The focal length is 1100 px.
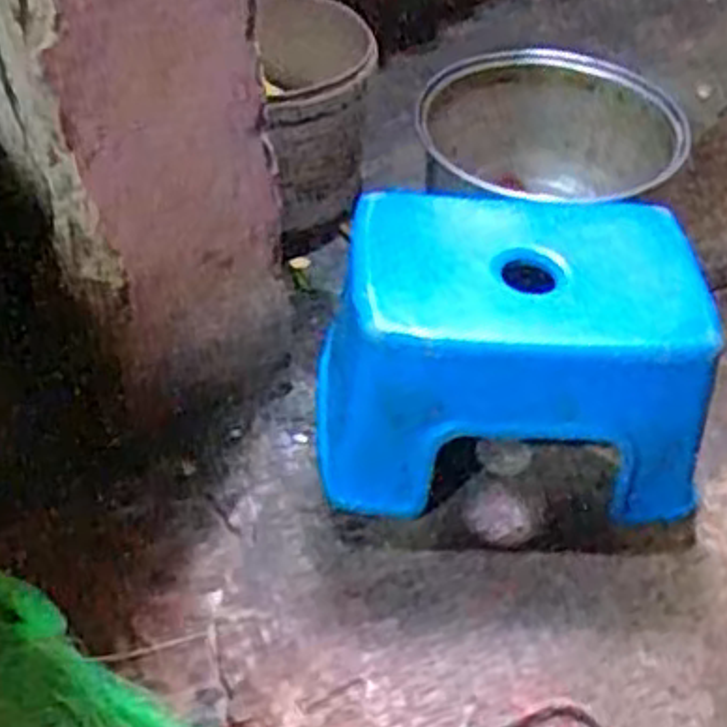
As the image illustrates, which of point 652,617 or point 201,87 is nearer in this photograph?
point 201,87

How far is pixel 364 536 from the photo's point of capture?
81.7 cm

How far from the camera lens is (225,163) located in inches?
28.67

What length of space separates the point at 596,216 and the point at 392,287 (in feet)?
0.63

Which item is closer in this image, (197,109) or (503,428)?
(197,109)

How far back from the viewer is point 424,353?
2.411 feet

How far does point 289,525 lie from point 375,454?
0.09 metres

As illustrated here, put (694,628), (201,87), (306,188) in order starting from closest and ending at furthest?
(201,87) → (694,628) → (306,188)

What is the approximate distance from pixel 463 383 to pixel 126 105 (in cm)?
28.9

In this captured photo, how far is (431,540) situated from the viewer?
0.82 meters

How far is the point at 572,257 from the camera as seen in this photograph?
2.671ft

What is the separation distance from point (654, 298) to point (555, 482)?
16.3 centimetres

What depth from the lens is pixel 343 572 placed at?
79.6 centimetres

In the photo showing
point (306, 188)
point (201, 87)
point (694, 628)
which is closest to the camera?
point (201, 87)

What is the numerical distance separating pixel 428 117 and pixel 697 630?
51.4 cm

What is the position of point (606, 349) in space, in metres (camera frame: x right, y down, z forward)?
(0.164, -0.010, 0.742)

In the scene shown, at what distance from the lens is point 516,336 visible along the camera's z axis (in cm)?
75.9

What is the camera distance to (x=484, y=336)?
0.75 metres

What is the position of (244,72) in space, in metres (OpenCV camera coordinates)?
(-0.076, -0.186, 0.687)

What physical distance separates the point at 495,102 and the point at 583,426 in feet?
1.27

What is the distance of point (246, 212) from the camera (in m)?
0.77

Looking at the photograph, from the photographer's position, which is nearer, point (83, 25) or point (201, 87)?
point (83, 25)

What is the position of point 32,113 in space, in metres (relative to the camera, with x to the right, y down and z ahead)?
(-0.191, -0.145, 0.628)
